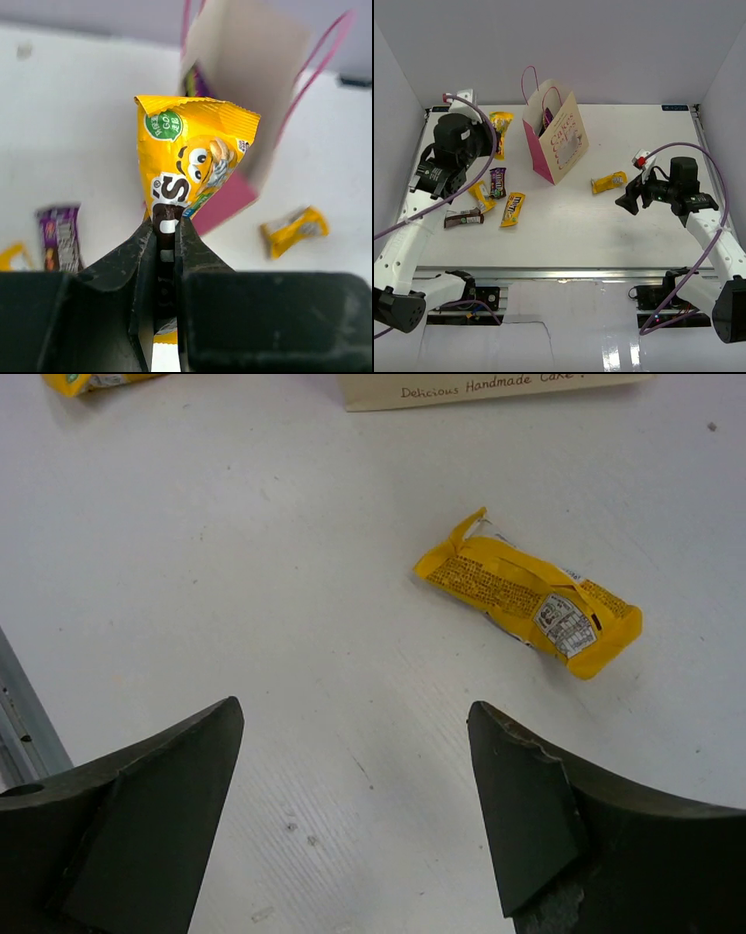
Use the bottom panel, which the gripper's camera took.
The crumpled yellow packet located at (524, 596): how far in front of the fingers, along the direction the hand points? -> 122 millimetres
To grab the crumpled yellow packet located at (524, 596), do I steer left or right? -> right
